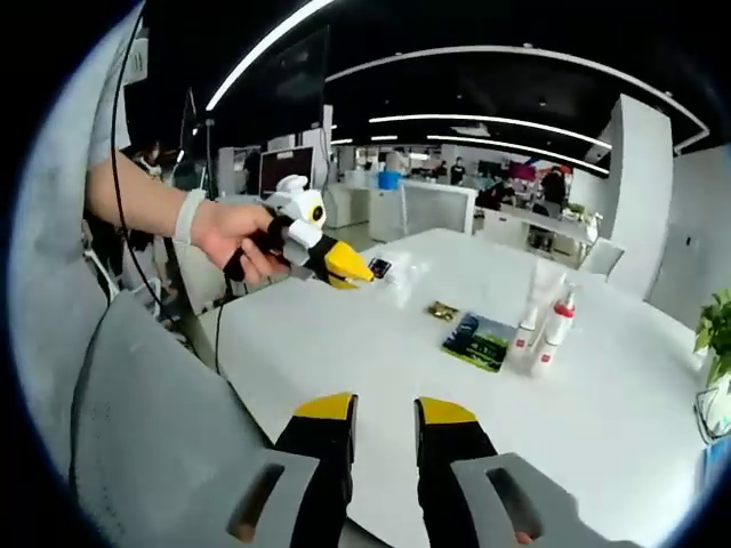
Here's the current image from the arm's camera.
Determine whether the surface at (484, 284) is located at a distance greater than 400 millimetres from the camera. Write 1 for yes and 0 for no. 1
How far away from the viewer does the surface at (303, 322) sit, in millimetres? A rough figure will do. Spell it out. Four hundred fifty-nine millimetres
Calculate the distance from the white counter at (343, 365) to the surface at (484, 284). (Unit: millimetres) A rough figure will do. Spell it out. Four hundred seventy-five millimetres
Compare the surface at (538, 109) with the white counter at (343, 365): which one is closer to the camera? The white counter at (343, 365)
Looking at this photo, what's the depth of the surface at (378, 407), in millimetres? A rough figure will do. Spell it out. Three hundred one millimetres
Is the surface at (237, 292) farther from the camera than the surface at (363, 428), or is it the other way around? The surface at (237, 292)
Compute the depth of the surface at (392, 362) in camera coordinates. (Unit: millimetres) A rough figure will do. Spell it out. Three hundred eighty-one millimetres
